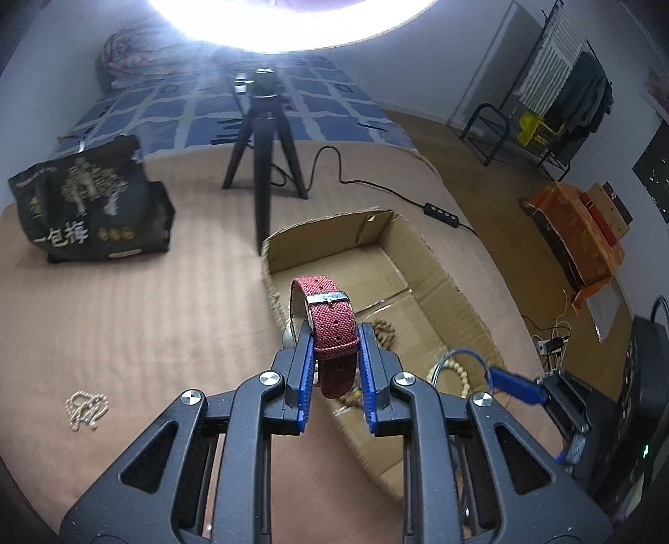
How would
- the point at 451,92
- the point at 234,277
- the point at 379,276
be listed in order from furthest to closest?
the point at 451,92 → the point at 379,276 → the point at 234,277

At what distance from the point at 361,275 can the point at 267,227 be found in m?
0.123

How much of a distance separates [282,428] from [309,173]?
38.8 centimetres

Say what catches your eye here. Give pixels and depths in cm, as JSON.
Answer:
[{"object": "red watch", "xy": [330, 330], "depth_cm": 10.6}]

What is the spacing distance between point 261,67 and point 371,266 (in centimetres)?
25.5

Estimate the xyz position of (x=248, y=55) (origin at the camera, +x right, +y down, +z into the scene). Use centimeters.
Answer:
(-31.5, -75.9, 66.7)

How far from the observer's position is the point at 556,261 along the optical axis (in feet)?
3.649

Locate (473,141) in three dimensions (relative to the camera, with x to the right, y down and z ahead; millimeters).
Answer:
(1070, -952, 1631)

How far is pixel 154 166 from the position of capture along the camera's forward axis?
0.332m

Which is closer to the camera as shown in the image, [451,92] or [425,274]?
[425,274]

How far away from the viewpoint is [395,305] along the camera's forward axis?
0.965ft

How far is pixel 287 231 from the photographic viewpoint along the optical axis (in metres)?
0.241

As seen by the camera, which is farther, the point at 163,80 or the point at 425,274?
the point at 163,80

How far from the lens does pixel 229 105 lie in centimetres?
51.9

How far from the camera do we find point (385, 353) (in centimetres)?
9.9

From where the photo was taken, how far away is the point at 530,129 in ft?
4.372

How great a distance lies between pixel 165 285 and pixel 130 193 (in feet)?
0.355

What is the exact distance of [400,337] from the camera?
27.4 centimetres
